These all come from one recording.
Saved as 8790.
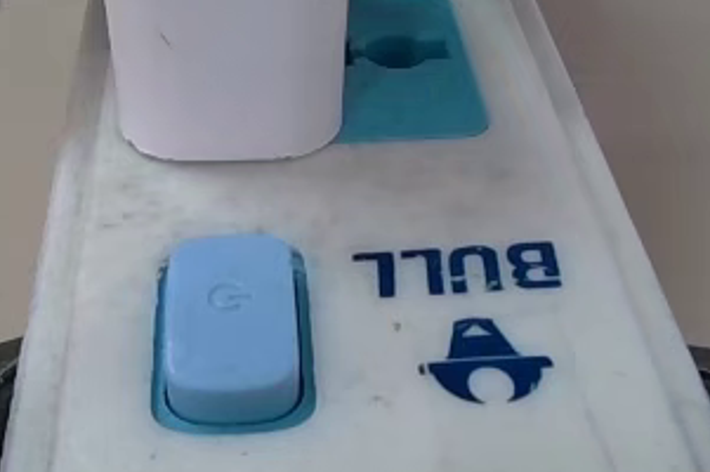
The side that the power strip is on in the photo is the right.
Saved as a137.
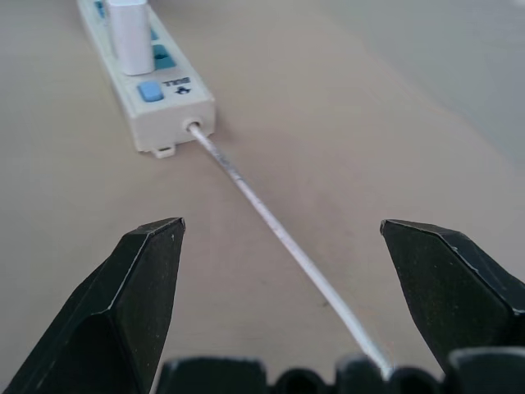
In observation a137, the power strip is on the left.
